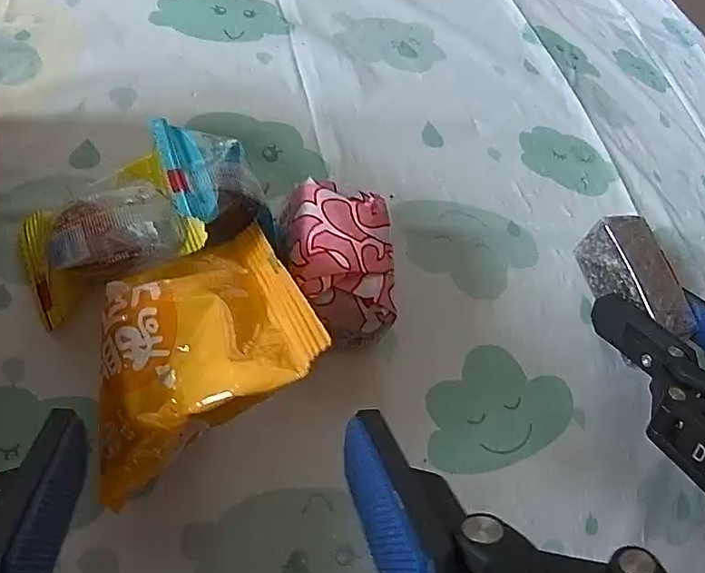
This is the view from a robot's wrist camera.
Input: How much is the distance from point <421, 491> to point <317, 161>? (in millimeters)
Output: Approximately 157 mm
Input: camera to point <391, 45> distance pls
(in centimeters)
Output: Approximately 27.7 cm
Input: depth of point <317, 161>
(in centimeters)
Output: Approximately 21.9 cm
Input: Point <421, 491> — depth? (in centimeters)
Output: Approximately 8.9 cm
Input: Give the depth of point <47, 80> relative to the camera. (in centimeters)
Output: Approximately 19.4 cm
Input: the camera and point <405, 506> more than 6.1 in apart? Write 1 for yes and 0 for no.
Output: 0
